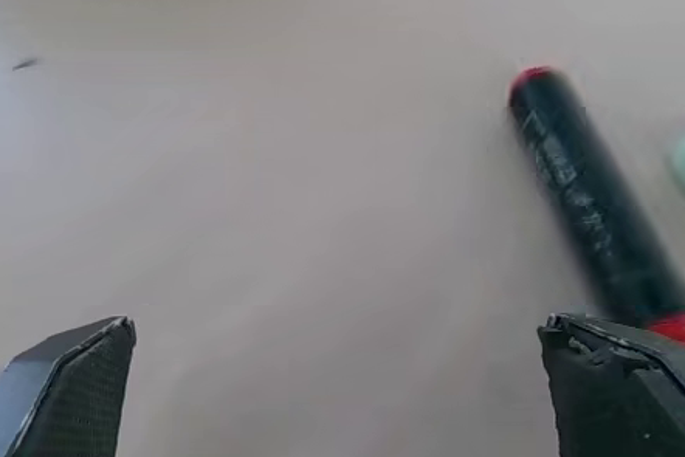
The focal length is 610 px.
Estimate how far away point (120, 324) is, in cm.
9.7
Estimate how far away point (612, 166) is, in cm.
17.2
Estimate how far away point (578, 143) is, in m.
0.177
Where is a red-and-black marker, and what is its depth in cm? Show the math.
Pixel: (640, 288)
Edge pixels: (577, 250), (641, 211)
Size in the image = √((641 − 577)² + (250 − 211)²) = 75 px
Actual size ≈ 1.9 cm
Distance = focal length × actual size ÷ size in the image = 610 × 1.9 ÷ 75 = 15.5 cm
